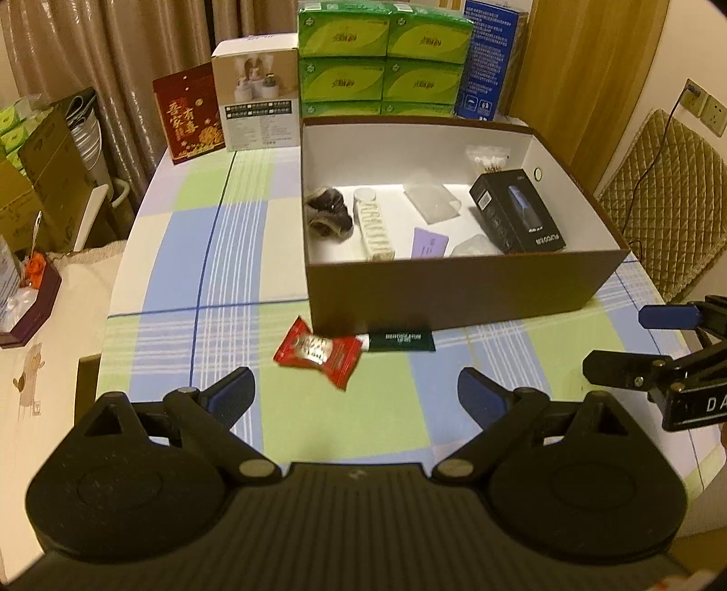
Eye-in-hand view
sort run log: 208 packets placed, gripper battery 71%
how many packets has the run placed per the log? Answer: The log says 208 packets placed.
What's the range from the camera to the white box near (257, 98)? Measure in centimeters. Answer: The white box near (257, 98) sits about 45.1 cm away.
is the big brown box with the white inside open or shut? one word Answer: Open
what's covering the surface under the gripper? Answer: Pastel checked tablecloth
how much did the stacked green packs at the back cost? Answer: Can't tell what they cost from a photo.
